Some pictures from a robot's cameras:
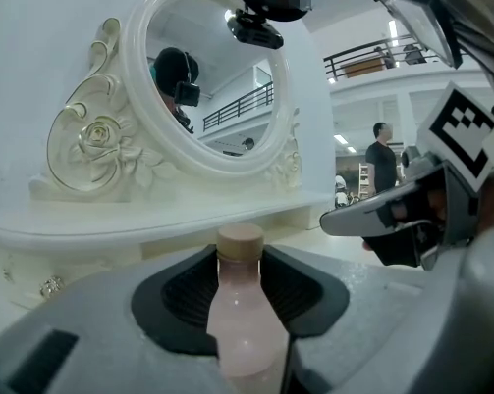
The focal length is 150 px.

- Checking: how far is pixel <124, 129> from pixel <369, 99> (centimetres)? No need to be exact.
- approx. 353 cm
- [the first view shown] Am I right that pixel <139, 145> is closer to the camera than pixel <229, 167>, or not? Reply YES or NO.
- YES
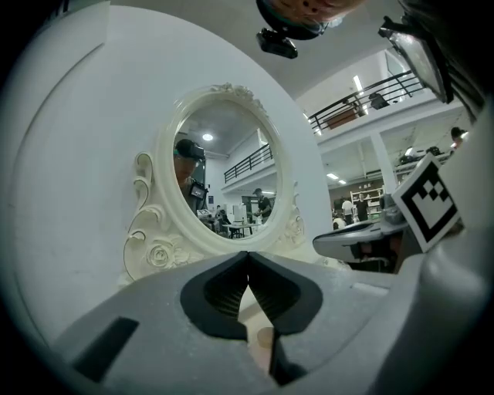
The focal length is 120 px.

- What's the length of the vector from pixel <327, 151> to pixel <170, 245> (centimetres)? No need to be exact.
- approx. 366 cm
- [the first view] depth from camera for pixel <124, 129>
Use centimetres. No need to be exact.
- approx. 17 cm
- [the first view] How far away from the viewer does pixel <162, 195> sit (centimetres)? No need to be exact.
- approx. 24 cm
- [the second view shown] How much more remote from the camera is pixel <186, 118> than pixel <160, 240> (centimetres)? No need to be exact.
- approx. 10 cm
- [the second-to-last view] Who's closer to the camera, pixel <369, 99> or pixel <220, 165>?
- pixel <220, 165>
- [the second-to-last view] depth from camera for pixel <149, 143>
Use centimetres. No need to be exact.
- approx. 21 cm
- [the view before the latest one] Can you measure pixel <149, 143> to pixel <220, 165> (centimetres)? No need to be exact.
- approx. 14 cm
